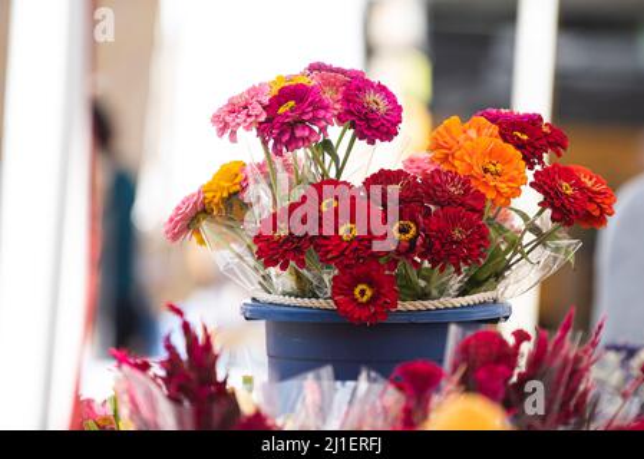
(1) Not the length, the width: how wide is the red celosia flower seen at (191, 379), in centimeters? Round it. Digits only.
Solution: 10
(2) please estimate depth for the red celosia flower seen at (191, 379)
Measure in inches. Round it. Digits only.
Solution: 59
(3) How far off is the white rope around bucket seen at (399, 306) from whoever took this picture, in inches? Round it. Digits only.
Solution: 66
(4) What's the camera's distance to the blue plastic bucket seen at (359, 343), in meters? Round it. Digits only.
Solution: 1.70
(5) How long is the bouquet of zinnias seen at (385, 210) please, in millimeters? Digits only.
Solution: 486
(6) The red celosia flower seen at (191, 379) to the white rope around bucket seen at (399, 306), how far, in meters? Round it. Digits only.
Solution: 0.30
